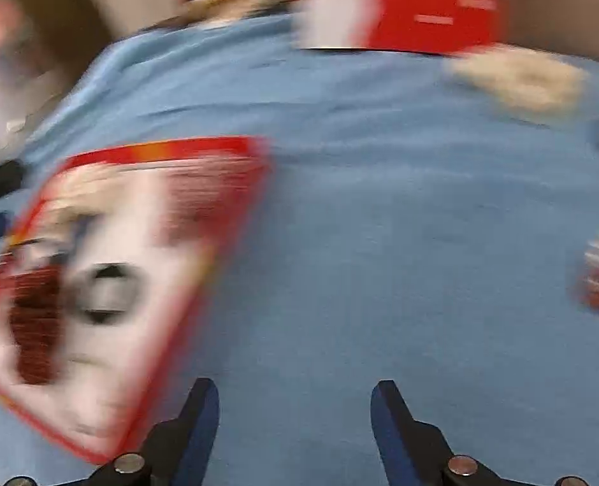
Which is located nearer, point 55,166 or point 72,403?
point 72,403

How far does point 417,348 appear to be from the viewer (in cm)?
19.5

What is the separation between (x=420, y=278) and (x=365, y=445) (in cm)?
10.0

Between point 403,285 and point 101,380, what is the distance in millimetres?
201

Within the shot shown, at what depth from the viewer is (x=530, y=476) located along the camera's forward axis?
0.14 meters

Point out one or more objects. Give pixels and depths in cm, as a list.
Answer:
- tray [199, 147]: 33.3 cm

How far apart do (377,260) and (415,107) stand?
0.550 ft

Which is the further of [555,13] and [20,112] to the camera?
[20,112]

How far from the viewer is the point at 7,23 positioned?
0.70 meters

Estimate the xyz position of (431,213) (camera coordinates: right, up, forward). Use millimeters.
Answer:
(86, 21, 244)

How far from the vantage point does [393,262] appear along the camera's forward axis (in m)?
0.23

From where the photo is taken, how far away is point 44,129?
21.98 inches

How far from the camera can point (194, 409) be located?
0.309 feet

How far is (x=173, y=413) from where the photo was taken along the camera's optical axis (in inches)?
7.93

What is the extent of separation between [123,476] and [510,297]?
8.11 inches

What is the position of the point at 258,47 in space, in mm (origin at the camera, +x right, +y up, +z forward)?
(-55, 270, 488)

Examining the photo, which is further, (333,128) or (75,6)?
(75,6)

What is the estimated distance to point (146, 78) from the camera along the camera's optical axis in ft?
1.77
